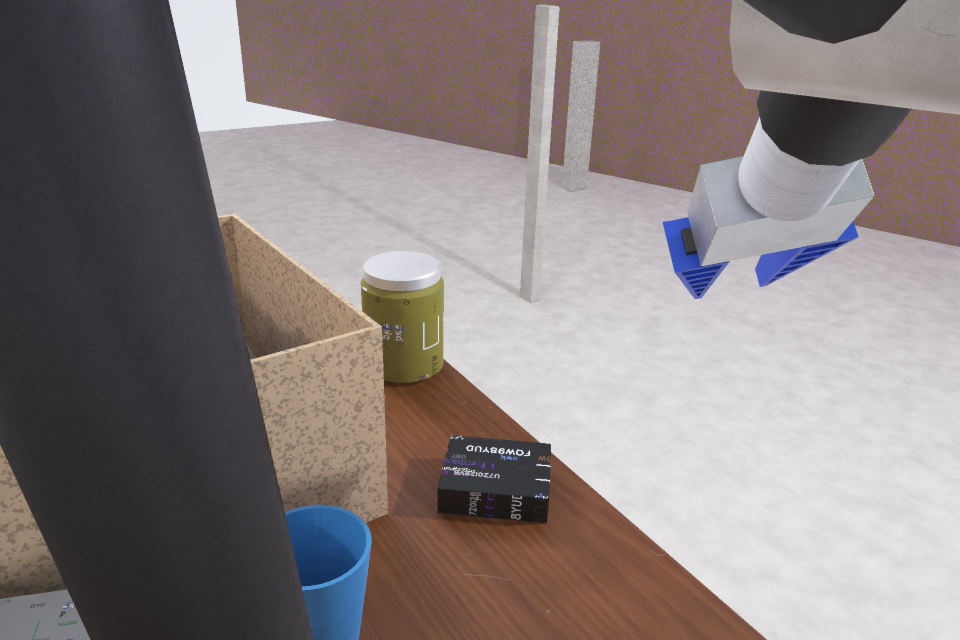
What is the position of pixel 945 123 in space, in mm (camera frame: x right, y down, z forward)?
(1950, -823, 3138)

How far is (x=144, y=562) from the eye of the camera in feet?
0.527

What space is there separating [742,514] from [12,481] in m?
1.522

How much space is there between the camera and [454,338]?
235.8cm

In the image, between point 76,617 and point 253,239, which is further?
point 253,239

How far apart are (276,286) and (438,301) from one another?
165 millimetres

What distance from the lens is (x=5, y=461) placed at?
416mm

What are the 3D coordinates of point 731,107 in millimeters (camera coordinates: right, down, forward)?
(1222, -1033, 3641)

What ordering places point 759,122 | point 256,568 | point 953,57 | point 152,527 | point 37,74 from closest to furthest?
1. point 37,74
2. point 152,527
3. point 256,568
4. point 953,57
5. point 759,122

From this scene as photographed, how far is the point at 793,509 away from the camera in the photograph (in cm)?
166.6

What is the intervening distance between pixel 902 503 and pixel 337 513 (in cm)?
162.2

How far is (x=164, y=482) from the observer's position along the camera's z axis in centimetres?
15.4

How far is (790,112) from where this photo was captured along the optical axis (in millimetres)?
277

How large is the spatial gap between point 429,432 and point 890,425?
170.8 cm

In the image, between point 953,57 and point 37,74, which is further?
point 953,57

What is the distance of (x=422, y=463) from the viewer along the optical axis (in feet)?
2.200

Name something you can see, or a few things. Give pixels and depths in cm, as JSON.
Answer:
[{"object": "box", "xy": [495, 479], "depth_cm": 61.1}]

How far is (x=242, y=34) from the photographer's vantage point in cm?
560.6
